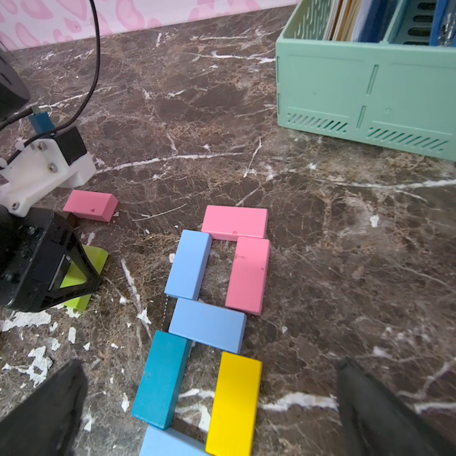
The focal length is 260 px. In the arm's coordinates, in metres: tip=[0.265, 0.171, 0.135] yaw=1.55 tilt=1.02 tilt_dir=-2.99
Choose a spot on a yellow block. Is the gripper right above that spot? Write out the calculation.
Yellow block: at (233, 403)
Spot straight below the gripper: (249, 382)
Error right in the picture ≈ -0.012 m
Error up in the picture ≈ -0.012 m
Picture right, in the arm's axes = (cos(yaw), sin(yaw)) = (cos(1.55), sin(1.55)) = (0.021, 1.000)
Picture up, in the arm's axes = (-sin(yaw), cos(yaw)) = (-1.000, 0.021)
Move = error right * picture right + error up * picture up = -0.012 * (0.021, 1.000) + (-0.012) * (-1.000, 0.021) = (0.012, -0.012) m
Goal = tip + move = (0.265, 0.171) + (0.012, -0.012) = (0.277, 0.159) m
Distance to move = sqrt(0.012^2 + (-0.012)^2) = 0.017 m
Lined up (within 0.02 m)? 0.017 < 0.02, so yes
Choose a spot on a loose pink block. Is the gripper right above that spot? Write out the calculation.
Loose pink block: at (91, 204)
Spot straight below the gripper: (249, 382)
Error right in the picture ≈ -0.173 m
Error up in the picture ≈ 0.170 m
Picture right, in the arm's axes = (cos(yaw), sin(yaw)) = (cos(1.55), sin(1.55)) = (0.021, 1.000)
Picture up, in the arm's axes = (-sin(yaw), cos(yaw)) = (-1.000, 0.021)
Move = error right * picture right + error up * picture up = -0.173 * (0.021, 1.000) + 0.170 * (-1.000, 0.021) = (-0.174, -0.169) m
Goal = tip + move = (0.265, 0.171) + (-0.174, -0.169) = (0.091, 0.002) m
Distance to move = sqrt((-0.174)^2 + (-0.169)^2) = 0.243 m
Lined up (within 0.02 m)? 0.243 >= 0.02, so no
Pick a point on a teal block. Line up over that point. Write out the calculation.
Teal block: at (161, 379)
Spot straight below the gripper: (249, 382)
Error right in the picture ≈ -0.069 m
Error up in the picture ≈ 0.002 m
Picture right, in the arm's axes = (cos(yaw), sin(yaw)) = (cos(1.55), sin(1.55)) = (0.021, 1.000)
Picture up, in the arm's axes = (-sin(yaw), cos(yaw)) = (-1.000, 0.021)
Move = error right * picture right + error up * picture up = -0.069 * (0.021, 1.000) + 0.002 * (-1.000, 0.021) = (-0.003, -0.069) m
Goal = tip + move = (0.265, 0.171) + (-0.003, -0.069) = (0.262, 0.102) m
Distance to move = sqrt((-0.003)^2 + (-0.069)^2) = 0.069 m
Already lined up (within 0.02 m)? 0.069 >= 0.02, so no
